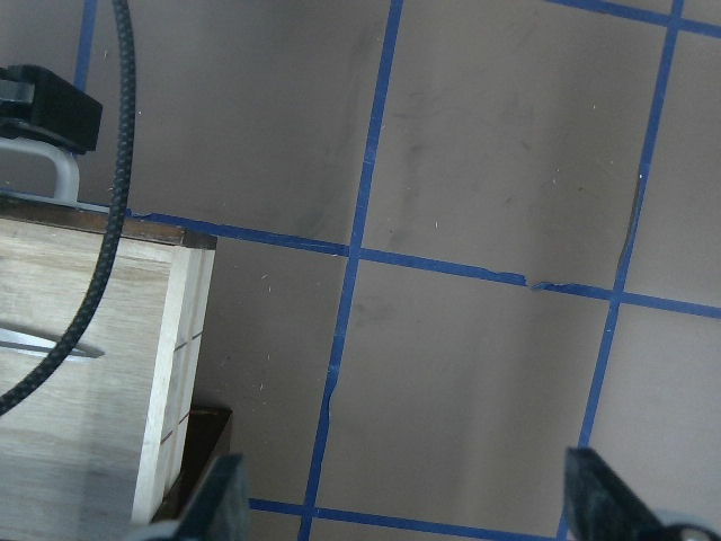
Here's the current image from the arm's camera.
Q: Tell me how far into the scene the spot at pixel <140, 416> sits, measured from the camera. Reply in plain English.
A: The spot at pixel <140, 416> appears at a camera distance of 32.5 cm.
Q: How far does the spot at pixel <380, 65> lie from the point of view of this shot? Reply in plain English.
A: The camera sees the spot at pixel <380, 65> at a depth of 42.4 cm.
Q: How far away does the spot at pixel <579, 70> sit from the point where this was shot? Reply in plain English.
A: The camera sees the spot at pixel <579, 70> at a depth of 43.3 cm.
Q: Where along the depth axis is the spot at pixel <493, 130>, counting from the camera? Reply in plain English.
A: The spot at pixel <493, 130> is at a depth of 43.5 cm.
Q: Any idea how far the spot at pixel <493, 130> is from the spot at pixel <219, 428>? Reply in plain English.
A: As the crow flies, the spot at pixel <493, 130> to the spot at pixel <219, 428> is 33.2 cm.
